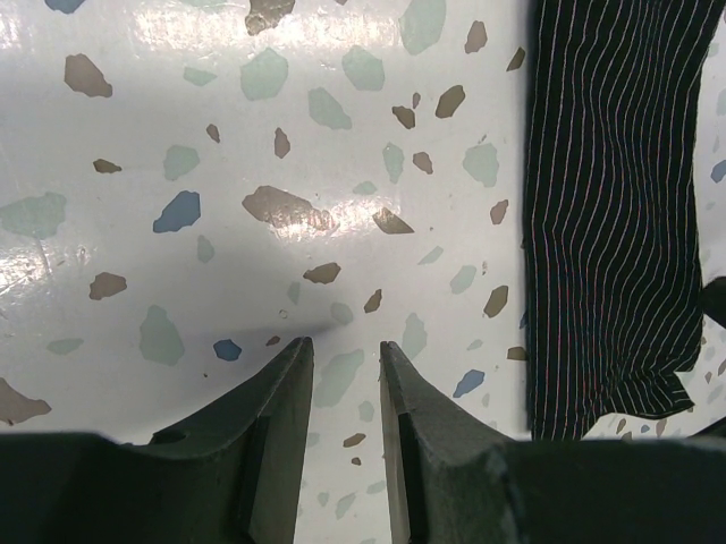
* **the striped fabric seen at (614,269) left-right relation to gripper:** Right
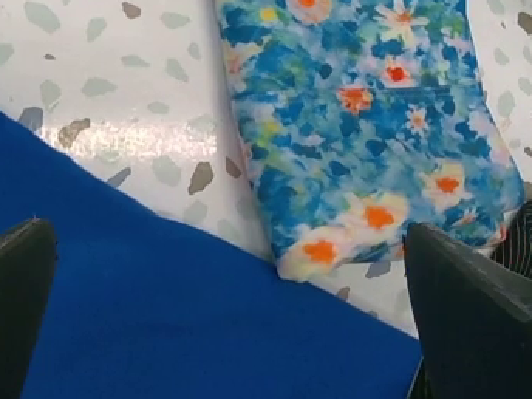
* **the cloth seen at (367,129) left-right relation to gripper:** Right
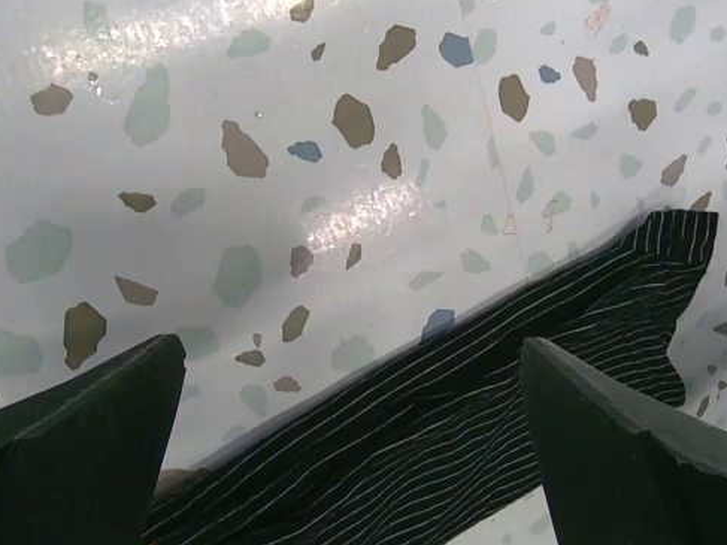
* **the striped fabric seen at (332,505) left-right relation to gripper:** Left
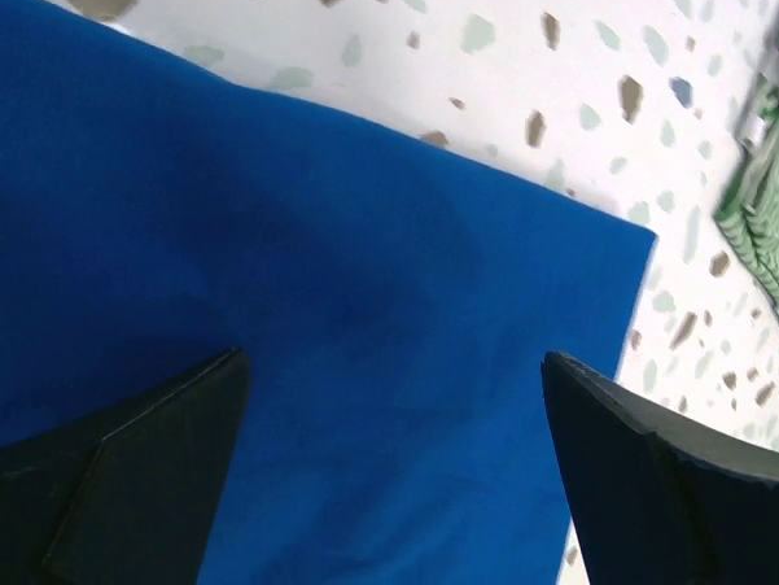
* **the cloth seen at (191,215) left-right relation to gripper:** Left
